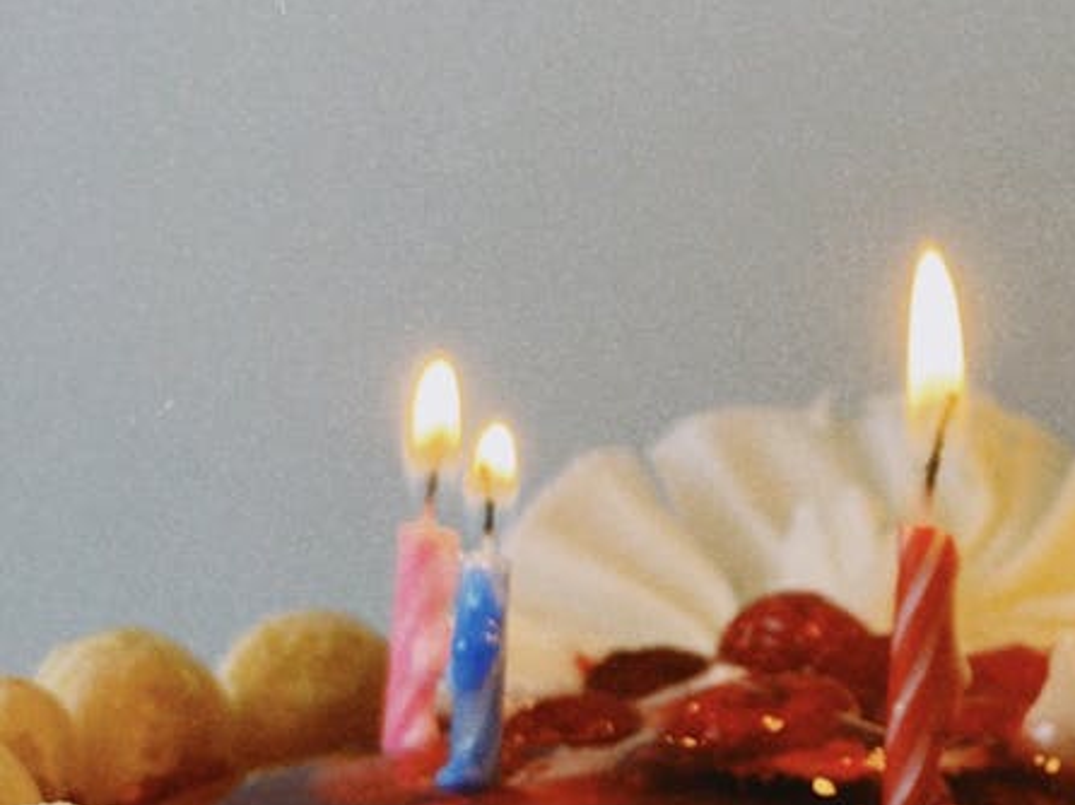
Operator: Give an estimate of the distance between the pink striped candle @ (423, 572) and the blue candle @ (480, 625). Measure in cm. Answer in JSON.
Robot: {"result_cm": 4.6}
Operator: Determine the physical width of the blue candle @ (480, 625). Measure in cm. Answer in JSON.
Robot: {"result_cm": 0.5}
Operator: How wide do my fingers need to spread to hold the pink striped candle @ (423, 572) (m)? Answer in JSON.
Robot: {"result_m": 0.007}
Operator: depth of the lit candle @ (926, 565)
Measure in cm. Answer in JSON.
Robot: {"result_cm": 44.4}
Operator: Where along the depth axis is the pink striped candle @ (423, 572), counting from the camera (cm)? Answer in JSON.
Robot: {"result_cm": 50.6}
